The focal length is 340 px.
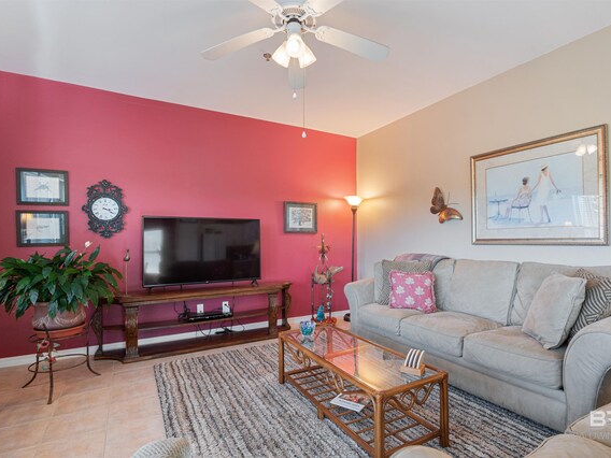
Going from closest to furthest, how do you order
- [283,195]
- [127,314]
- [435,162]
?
[127,314] → [435,162] → [283,195]

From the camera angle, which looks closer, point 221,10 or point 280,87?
point 221,10

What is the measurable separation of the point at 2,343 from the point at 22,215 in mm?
1192

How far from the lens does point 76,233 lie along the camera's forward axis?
3.50 m

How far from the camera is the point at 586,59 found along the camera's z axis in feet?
8.47

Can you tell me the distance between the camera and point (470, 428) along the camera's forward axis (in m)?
2.00

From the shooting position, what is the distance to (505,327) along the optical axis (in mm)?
2598

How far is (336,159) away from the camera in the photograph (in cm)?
503

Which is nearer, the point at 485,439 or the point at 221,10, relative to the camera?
the point at 485,439

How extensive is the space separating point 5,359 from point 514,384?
424 cm

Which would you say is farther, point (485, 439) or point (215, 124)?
point (215, 124)

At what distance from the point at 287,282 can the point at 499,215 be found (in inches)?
98.5

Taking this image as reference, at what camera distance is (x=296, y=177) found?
471 centimetres

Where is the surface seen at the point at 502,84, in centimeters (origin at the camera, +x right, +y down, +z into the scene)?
(188, -137, 317)

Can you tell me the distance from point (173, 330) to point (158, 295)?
73 centimetres

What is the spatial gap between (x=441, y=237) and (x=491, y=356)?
1.85 meters

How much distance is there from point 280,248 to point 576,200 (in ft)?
10.5

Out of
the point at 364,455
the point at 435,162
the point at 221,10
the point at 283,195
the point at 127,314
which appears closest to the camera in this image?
the point at 364,455

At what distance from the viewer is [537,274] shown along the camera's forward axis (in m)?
2.65

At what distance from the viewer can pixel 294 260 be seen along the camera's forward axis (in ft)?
15.4

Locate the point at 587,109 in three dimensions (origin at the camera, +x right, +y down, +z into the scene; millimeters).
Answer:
(2212, -939, 2588)

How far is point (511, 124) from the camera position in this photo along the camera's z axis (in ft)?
10.2

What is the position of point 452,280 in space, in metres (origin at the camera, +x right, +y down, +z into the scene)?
(1.43, 0.50, 3.26)
